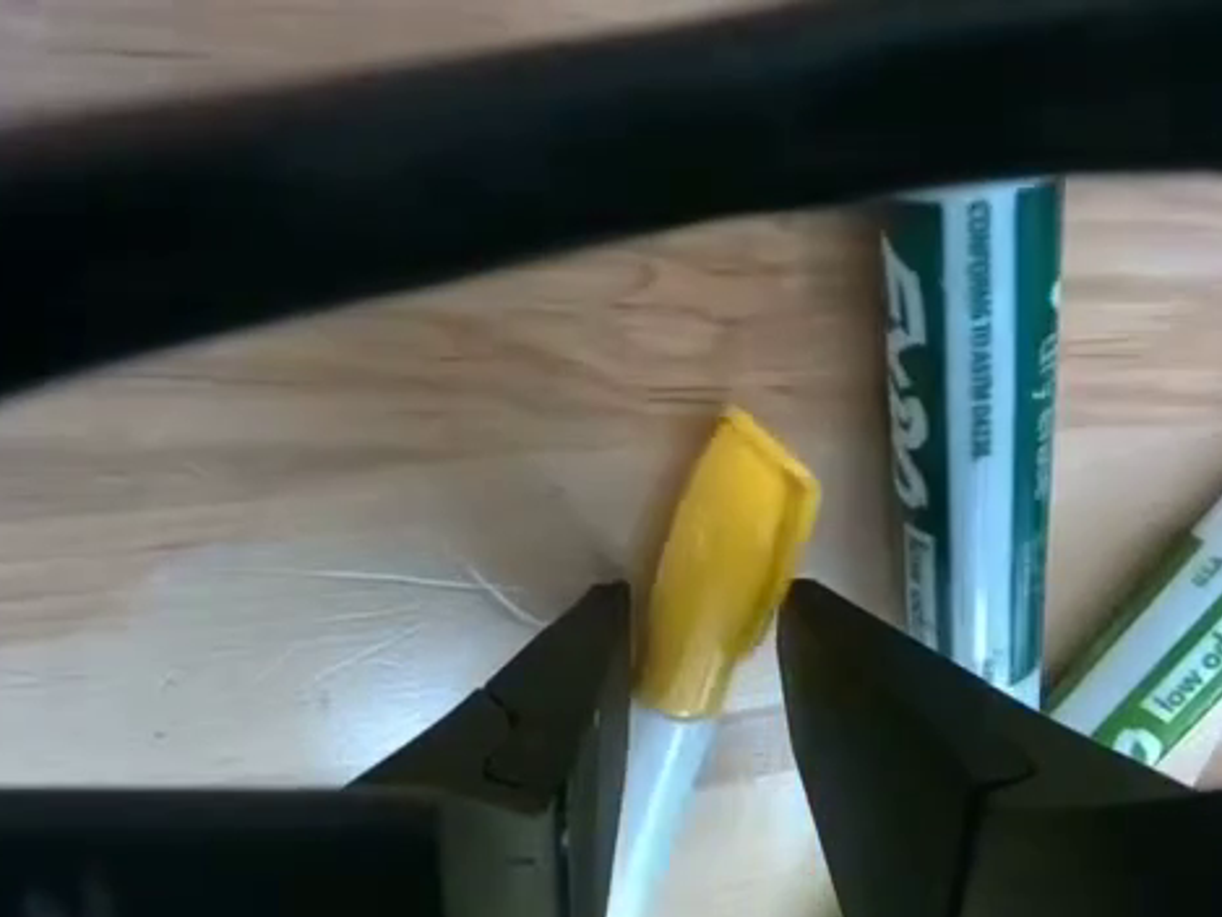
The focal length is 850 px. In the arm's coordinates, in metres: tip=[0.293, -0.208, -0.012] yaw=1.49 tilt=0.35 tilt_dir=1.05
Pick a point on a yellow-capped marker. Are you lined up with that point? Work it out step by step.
Yellow-capped marker: pixel (712, 579)
Going straight down, the gripper lands at: (711, 623)
Error right in the image ~ -0.002 m
Error up in the image ~ 0.011 m
Image right, in the arm's axes = (cos(yaw), sin(yaw)) = (cos(1.49), sin(1.49)) = (0.081, 0.997)
Image up, in the arm's axes = (-sin(yaw), cos(yaw)) = (-0.997, 0.081)
Move = error right * image right + error up * image up = -0.002 * (0.081, 0.997) + 0.011 * (-0.997, 0.081) = (-0.011, -0.001) m
Goal = tip + move = (0.293, -0.208) + (-0.011, -0.001) = (0.282, -0.209) m
Length of the move = sqrt((-0.011)**2 + (-0.001)**2) = 0.011 m
Lined up (within 0.02 m)? 0.011 < 0.02, so yes
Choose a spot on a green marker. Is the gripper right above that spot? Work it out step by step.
Green marker: pixel (965, 392)
Going straight down, the gripper lands at: (711, 623)
Error right in the image ~ 0.022 m
Error up in the image ~ 0.034 m
Image right, in the arm's axes = (cos(yaw), sin(yaw)) = (cos(1.49), sin(1.49)) = (0.081, 0.997)
Image up, in the arm's axes = (-sin(yaw), cos(yaw)) = (-0.997, 0.081)
Move = error right * image right + error up * image up = 0.022 * (0.081, 0.997) + 0.034 * (-0.997, 0.081) = (-0.032, 0.025) m
Goal = tip + move = (0.293, -0.208) + (-0.032, 0.025) = (0.261, -0.183) m
Length of the move = sqrt((-0.032)**2 + 0.025**2) = 0.041 m
Lined up (within 0.02 m)? 0.041 >= 0.02, so no
